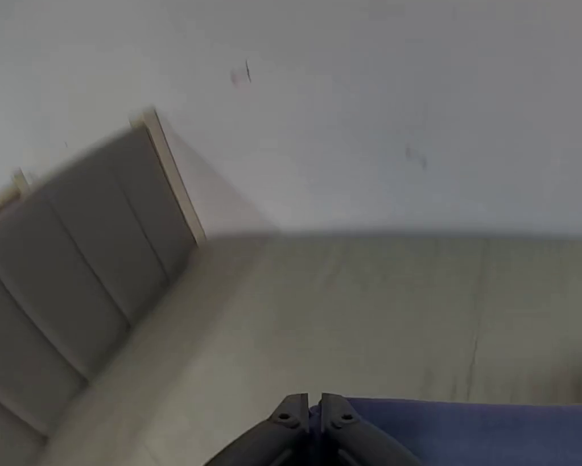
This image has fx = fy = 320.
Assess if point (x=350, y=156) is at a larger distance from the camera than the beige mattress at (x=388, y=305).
yes
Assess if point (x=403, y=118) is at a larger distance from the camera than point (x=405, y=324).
yes
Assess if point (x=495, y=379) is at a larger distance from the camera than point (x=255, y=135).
no
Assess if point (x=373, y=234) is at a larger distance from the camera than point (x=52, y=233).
yes
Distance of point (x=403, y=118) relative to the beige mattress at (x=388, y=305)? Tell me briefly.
Roughly 35.0 cm in a straight line.
